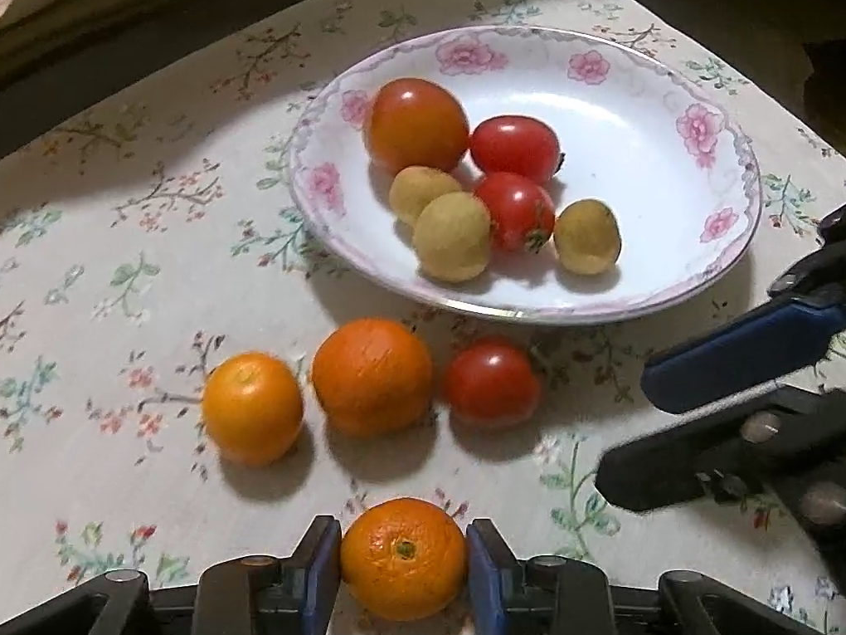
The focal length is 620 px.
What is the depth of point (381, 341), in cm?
17.5
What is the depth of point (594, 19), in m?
0.33
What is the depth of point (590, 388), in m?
0.20
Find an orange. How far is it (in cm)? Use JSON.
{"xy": [401, 554], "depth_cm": 14.6}
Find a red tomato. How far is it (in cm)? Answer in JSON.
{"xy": [508, 142], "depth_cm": 21.9}
